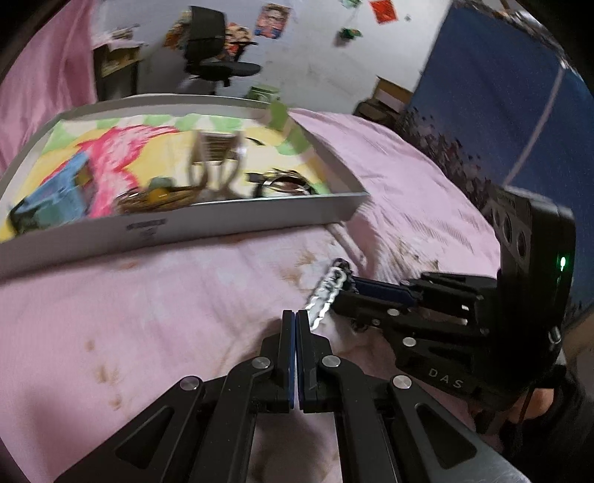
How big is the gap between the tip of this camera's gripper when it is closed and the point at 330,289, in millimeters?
36

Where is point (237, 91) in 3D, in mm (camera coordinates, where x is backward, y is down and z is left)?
(-1538, -1437, 485)

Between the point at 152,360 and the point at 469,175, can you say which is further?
the point at 469,175

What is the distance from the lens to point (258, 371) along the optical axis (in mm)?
72

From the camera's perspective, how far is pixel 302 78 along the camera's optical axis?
5.543 feet

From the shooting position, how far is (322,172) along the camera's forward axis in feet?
0.79

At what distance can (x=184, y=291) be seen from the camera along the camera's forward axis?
0.11 m

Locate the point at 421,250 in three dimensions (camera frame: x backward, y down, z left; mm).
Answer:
(-220, -9, -139)

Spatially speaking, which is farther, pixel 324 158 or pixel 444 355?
pixel 324 158

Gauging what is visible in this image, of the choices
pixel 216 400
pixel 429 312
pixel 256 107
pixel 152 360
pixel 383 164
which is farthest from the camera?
pixel 383 164

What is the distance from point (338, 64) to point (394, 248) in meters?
2.45

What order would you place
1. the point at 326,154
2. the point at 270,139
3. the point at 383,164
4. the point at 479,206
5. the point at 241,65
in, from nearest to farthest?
1. the point at 326,154
2. the point at 270,139
3. the point at 383,164
4. the point at 479,206
5. the point at 241,65

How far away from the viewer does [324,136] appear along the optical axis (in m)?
0.39

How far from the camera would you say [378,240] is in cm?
18.8

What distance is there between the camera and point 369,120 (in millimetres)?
1241

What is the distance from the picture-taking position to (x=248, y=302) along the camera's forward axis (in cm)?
12.5

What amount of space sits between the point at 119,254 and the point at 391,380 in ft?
0.50

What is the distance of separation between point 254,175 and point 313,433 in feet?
0.68

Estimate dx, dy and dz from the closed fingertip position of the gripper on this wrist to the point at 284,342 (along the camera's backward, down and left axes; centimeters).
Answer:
(4.2, -0.1, 0.3)

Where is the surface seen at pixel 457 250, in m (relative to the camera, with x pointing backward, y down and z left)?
(-0.274, -0.013, -0.243)

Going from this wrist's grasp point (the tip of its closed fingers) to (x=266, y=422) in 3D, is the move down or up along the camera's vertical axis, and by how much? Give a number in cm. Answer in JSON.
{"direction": "down", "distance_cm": 3.9}

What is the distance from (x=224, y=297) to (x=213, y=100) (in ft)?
0.99

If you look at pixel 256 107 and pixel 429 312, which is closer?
pixel 429 312

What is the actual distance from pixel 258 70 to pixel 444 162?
1.37 m

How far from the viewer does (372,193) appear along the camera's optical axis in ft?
0.88

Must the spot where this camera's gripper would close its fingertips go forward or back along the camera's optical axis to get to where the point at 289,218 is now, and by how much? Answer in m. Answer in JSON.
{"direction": "forward", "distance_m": 0.037}

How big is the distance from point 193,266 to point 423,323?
0.14 meters
